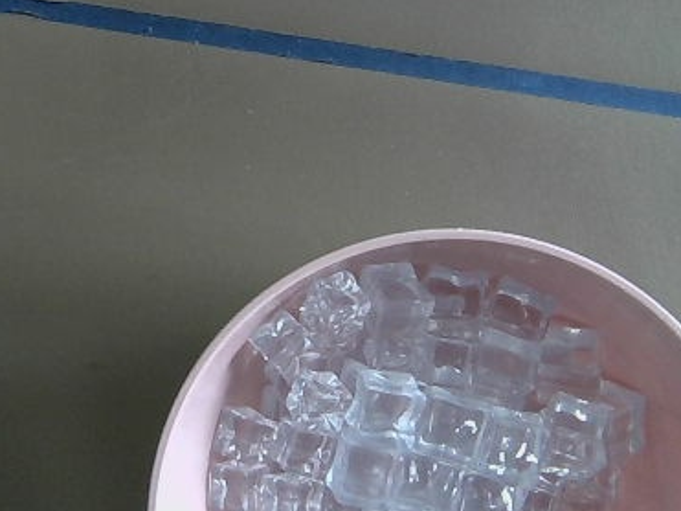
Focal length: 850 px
Q: What's the z-distance of the spot at column 412, row 418 from the camera (mm)?
A: 331 mm
Q: depth of the spot at column 650, row 79
Use mm.
A: 376 mm
Q: What is the distance between the camera and the spot at column 454, row 322 (mm)?
A: 334 mm
Q: distance the spot at column 72, row 431 and the spot at column 650, row 79
Use mm.
A: 297 mm
Q: So how far away from us is the spot at column 107, row 278 in this picture (mm)?
A: 374 mm
Q: The spot at column 48, row 105 is how far from the camera (mm)?
A: 367 mm
Q: So how far away from us is the spot at column 652, row 289 in this picture (mm)?
A: 384 mm
Q: Where along the depth axis is the spot at column 72, row 431, counting from the camera (mm)?
A: 379 mm
